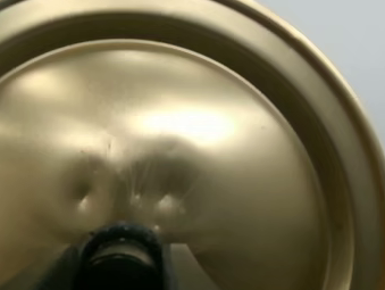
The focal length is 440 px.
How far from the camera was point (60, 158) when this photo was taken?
0.147 meters

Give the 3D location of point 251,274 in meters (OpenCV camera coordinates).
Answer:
(0.020, 0.045, 0.153)

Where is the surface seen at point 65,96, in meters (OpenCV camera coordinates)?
(-0.044, -0.017, 0.149)

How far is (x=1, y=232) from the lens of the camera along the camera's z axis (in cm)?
14.6

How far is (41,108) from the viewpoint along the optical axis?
14.8cm

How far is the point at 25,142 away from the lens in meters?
0.147

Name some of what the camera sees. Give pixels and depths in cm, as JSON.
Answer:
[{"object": "black knob", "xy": [118, 282], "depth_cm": 11.2}]

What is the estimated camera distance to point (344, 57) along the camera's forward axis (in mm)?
487

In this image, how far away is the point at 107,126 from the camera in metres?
0.149

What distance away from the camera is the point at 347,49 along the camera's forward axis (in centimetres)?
48.9

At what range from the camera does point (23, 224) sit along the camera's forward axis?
0.146 m
